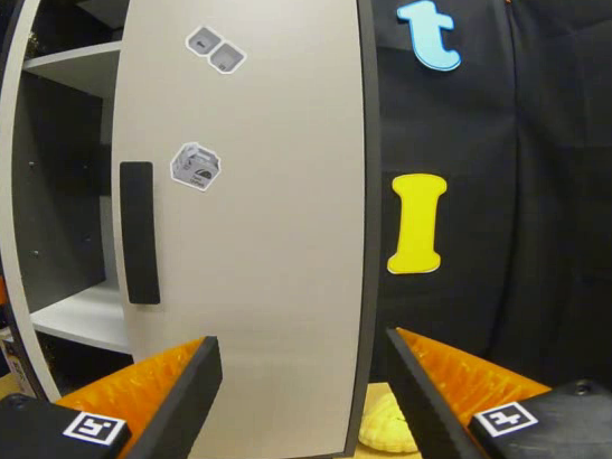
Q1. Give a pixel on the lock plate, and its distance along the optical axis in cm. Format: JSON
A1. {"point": null, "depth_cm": null}

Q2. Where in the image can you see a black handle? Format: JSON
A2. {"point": [138, 231]}

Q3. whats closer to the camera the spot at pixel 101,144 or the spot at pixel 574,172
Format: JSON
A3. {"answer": "spot at pixel 101,144"}

